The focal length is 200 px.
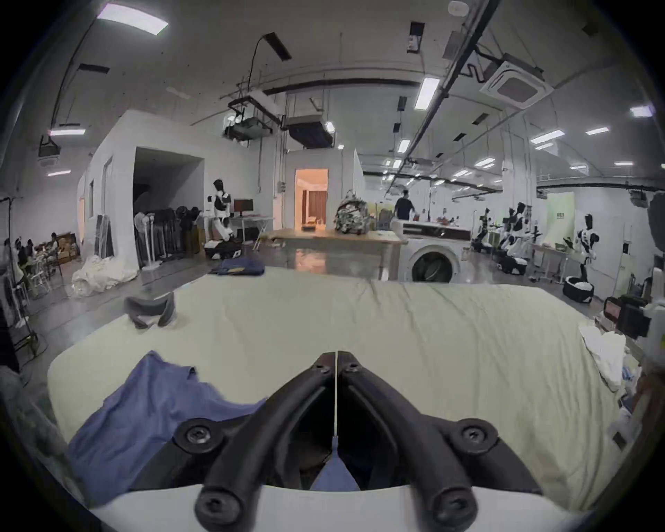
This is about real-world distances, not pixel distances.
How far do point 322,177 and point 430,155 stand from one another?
4.795m

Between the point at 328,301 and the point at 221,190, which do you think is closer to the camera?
the point at 328,301

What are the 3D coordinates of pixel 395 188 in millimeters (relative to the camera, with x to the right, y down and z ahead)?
(2492, -3117, 7280)

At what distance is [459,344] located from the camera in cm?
43.9

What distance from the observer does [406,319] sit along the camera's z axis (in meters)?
0.588

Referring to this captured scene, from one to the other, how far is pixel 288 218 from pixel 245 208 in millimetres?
1719

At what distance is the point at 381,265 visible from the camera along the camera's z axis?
4.962 ft

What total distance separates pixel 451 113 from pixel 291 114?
5.828 meters

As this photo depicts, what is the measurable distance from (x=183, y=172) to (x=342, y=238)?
5.288 m

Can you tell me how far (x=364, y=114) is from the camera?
6149mm

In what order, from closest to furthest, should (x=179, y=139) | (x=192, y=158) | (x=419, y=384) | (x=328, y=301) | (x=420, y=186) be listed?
(x=419, y=384) → (x=328, y=301) → (x=179, y=139) → (x=192, y=158) → (x=420, y=186)

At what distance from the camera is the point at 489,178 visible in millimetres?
5834

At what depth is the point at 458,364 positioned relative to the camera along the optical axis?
0.367m

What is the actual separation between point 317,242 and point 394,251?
57.9cm

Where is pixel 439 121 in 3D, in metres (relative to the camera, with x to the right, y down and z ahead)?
(4.295, -5.848, 5.787)

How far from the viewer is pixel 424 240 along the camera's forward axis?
53.65 inches

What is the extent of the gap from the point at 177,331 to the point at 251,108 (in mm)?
6226

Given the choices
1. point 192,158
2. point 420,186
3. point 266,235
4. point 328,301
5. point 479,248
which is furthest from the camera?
point 420,186

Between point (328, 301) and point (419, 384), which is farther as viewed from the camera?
point (328, 301)

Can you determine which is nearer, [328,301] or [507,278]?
[328,301]

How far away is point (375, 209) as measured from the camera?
7128mm

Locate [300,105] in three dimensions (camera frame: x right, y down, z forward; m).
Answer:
(-1.155, -5.710, 5.393)

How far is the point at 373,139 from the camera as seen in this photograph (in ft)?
23.839
